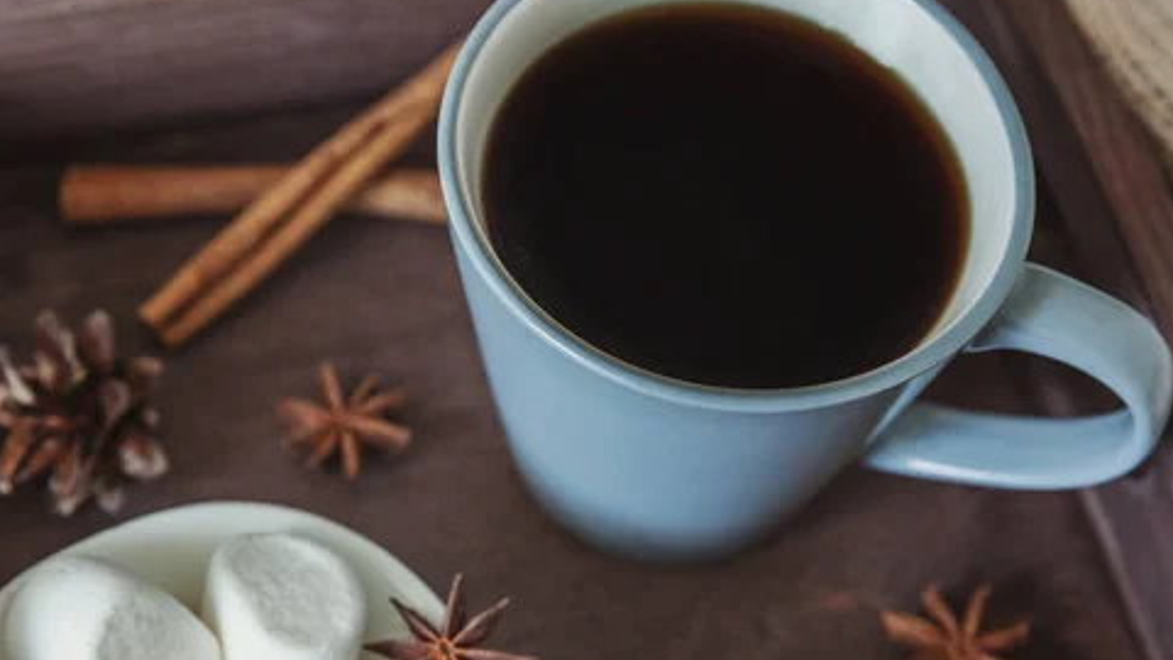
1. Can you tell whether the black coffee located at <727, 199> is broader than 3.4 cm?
Yes
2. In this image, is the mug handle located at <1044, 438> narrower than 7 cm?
Yes
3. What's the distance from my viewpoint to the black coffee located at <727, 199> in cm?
Estimated at 35.2 cm.
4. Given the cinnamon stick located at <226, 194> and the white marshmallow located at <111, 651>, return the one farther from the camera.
Probably the cinnamon stick.
